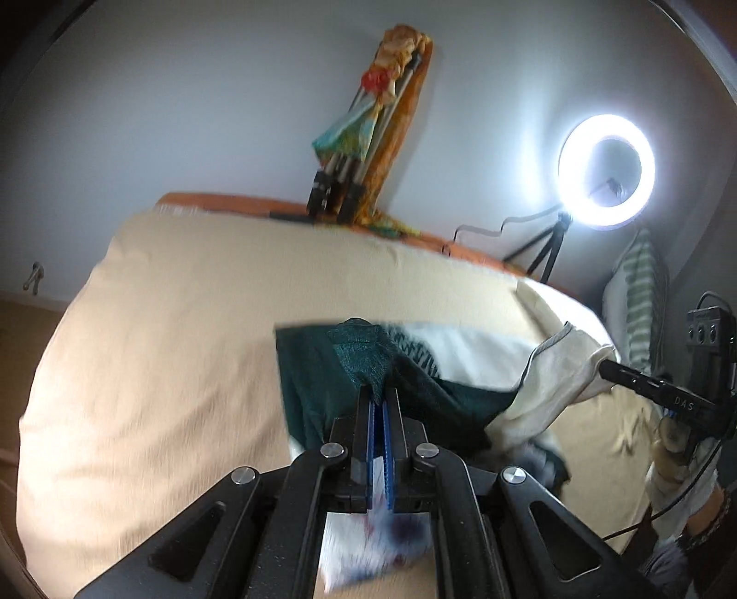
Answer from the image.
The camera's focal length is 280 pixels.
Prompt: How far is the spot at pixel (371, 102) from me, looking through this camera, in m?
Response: 0.281 meters

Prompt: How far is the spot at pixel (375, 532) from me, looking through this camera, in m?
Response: 0.139 meters

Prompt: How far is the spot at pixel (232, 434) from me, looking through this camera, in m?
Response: 0.154 meters

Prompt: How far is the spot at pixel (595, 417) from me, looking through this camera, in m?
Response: 0.308 meters

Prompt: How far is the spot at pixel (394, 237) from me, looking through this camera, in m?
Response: 0.441 meters

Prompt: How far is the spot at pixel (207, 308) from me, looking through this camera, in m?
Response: 0.214 meters

